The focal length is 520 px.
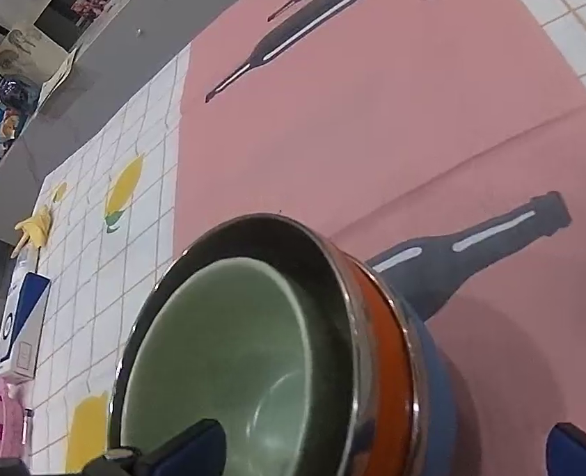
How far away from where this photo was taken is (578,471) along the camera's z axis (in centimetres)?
9.7

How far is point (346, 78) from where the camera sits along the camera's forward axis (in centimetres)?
33.6

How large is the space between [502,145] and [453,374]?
11.2 cm

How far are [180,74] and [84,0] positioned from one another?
4.640 ft

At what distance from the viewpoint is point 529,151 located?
0.735 ft

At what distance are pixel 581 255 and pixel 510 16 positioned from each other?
15.8cm

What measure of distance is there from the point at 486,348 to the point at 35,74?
1945mm

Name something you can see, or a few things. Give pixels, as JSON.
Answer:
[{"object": "green bowl", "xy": [230, 351]}]

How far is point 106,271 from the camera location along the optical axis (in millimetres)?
467

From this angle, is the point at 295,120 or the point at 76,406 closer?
the point at 295,120

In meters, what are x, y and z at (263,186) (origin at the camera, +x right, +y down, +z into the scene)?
(-0.020, -0.034, 0.347)

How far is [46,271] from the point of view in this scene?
0.590 meters

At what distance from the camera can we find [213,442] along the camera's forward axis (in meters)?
0.122

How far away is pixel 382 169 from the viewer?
28.1 centimetres

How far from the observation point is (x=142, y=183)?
1.578 feet

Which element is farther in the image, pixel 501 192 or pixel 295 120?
pixel 295 120

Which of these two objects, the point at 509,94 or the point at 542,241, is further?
the point at 509,94

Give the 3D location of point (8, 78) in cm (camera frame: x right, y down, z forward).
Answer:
(-105.2, -59.5, 163.1)
